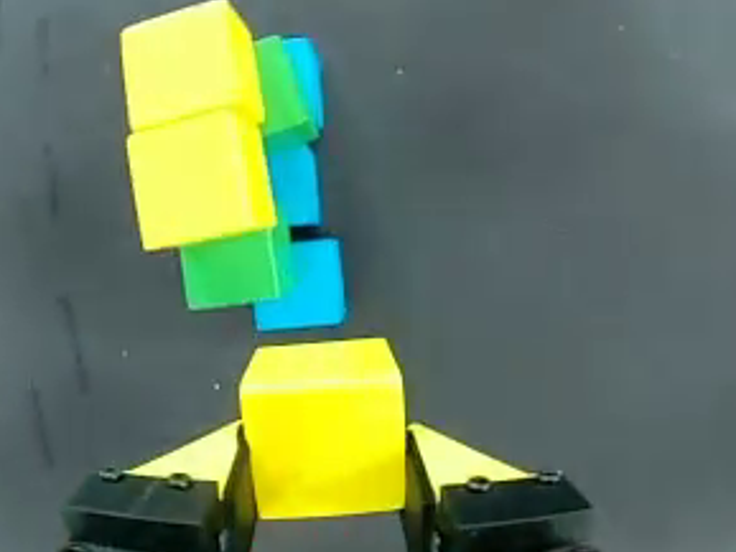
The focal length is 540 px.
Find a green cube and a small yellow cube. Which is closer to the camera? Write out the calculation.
Green cube: at (243, 268), depth ≈ 15.9 cm
Small yellow cube: at (197, 171), depth ≈ 13.0 cm
Depths: 13.0 < 15.9
Closer: small yellow cube
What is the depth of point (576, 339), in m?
0.204
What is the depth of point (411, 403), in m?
0.211
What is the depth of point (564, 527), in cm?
6.8
